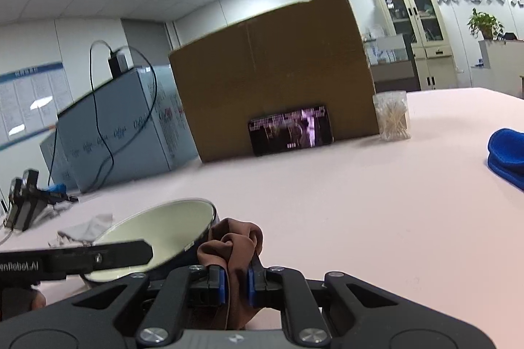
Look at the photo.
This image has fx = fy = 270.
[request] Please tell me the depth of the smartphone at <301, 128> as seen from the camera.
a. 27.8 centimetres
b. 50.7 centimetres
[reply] b.
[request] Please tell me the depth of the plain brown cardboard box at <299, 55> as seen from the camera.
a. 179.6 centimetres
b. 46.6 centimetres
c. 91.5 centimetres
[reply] b.
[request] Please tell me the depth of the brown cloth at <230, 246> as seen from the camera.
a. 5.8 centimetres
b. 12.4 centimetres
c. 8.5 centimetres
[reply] b.
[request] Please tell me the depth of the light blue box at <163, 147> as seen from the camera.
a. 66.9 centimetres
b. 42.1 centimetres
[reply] a.
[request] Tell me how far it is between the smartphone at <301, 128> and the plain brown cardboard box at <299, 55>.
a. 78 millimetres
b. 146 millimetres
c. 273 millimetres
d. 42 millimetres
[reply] b.
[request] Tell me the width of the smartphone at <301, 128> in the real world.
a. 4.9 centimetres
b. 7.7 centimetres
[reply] b.
